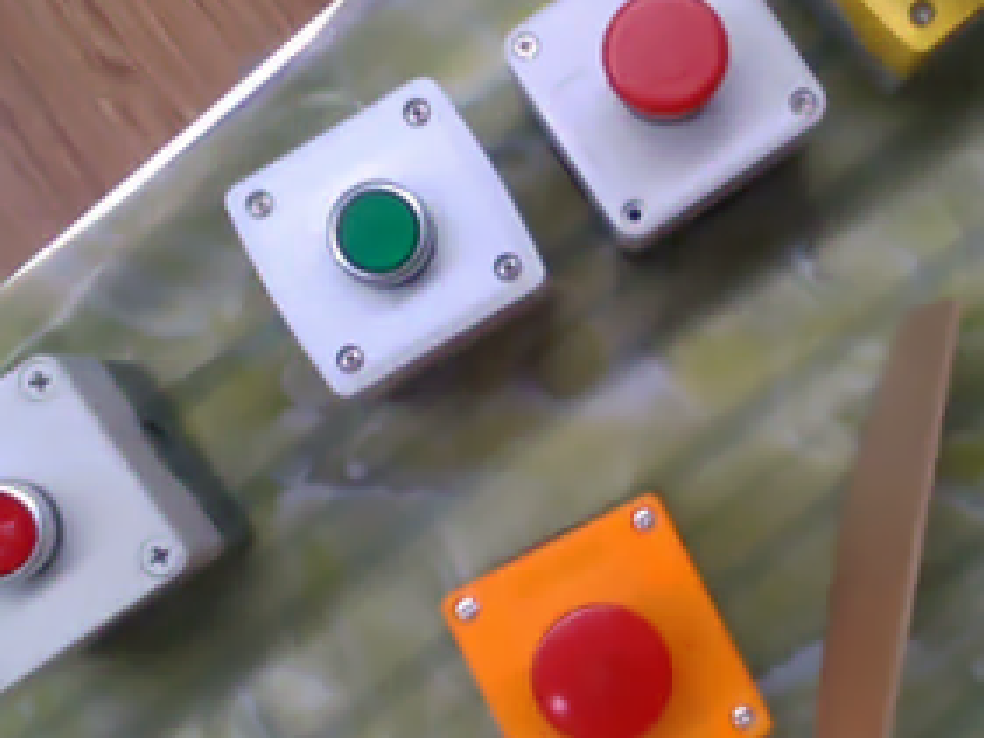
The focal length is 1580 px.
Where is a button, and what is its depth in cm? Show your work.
Location: (600, 676)
Endpoints: (553, 626), (654, 727)
Apparent span = √((654 − 553)² + (727 − 626)²) = 143 px
True span ≈ 3.9 cm
Depth = focal length × true span ÷ apparent span = 1580 × 3.9 ÷ 143 = 43.1 cm
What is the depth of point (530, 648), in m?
0.458
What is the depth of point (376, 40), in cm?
52.7
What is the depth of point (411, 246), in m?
0.439
